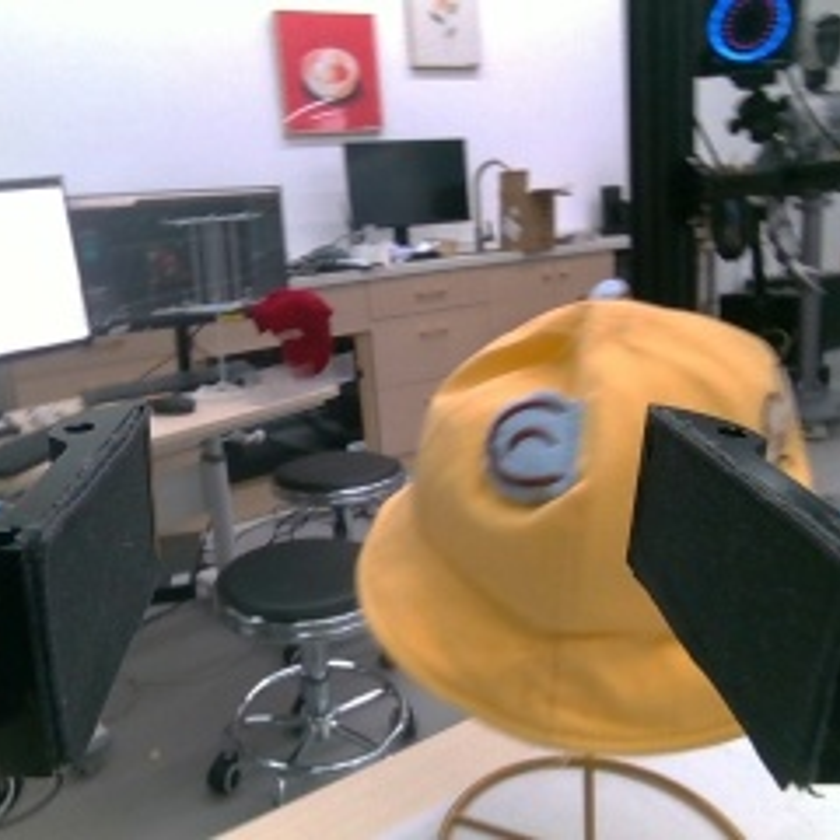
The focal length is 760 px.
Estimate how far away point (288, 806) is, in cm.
47.9
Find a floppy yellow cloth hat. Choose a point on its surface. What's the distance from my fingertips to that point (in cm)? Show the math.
Where the fingertips would meet: pixel (387, 469), depth: about 11.4 cm
Floppy yellow cloth hat: pixel (509, 610), depth: about 27.7 cm
Forward = object depth - fingertip depth = 27.7 - 11.4 = 16.3 cm
Right of the fingertips: about 5.8 cm
Down from the fingertips: about 6.2 cm
Straight-line distance = sqrt(forward^2 + right^2 + down^2) = sqrt(16.3^2 + 5.8^2 + 6.2^2) = 18.4 cm
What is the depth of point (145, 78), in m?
2.94
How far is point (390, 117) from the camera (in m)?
3.48
